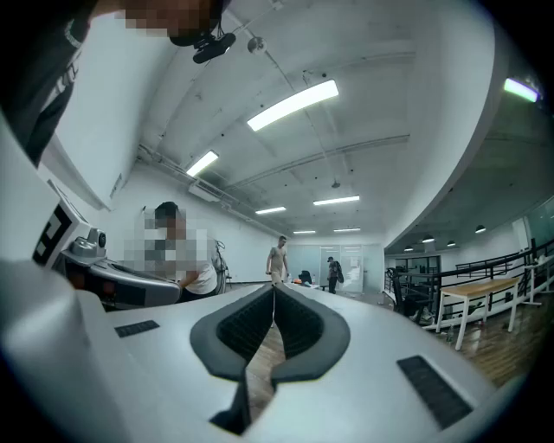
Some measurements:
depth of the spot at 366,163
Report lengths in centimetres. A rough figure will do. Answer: Around 285 centimetres.
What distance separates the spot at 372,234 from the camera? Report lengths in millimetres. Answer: That's 5631 millimetres.
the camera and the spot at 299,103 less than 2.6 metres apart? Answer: yes
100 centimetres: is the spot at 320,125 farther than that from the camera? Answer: yes
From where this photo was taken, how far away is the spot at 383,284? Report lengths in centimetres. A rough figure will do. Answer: Roughly 472 centimetres from the viewpoint.
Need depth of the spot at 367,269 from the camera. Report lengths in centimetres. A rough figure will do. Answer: About 536 centimetres from the camera.
